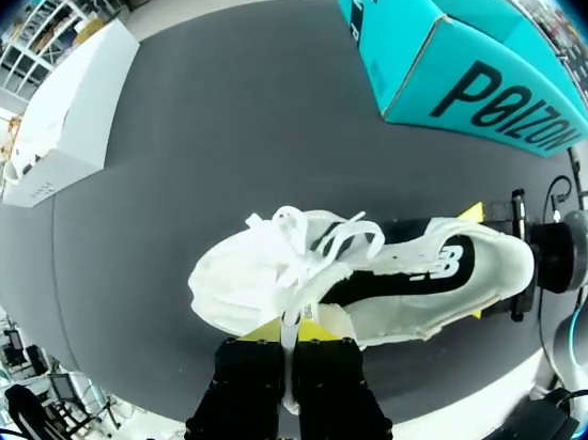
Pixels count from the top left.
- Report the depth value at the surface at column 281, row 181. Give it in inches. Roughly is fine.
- 9 in
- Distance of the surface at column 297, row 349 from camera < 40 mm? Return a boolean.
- False
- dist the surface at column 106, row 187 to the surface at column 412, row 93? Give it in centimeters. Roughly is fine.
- 39 cm
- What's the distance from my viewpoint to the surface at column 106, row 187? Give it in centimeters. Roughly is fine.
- 24 cm
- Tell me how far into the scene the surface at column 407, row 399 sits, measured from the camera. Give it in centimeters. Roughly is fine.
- 20 cm
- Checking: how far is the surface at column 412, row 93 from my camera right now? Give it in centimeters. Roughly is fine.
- 17 cm
